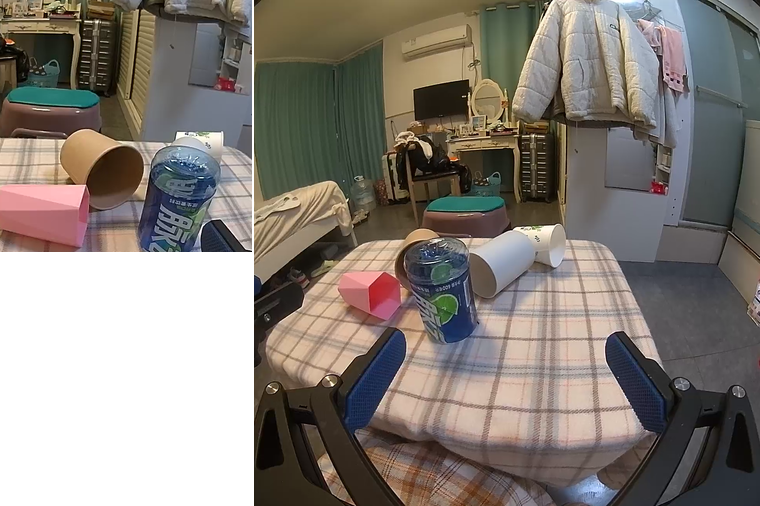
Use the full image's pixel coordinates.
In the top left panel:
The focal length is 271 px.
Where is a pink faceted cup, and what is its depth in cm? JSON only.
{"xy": [41, 213], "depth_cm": 25.7}
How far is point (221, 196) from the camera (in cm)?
37.3
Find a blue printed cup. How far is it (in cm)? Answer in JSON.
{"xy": [176, 203], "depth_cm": 23.4}
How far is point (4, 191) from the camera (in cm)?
27.7
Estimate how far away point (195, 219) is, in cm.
24.0
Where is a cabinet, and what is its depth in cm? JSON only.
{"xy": [192, 81], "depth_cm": 135.3}
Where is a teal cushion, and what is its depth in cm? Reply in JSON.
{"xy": [53, 97], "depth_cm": 89.0}
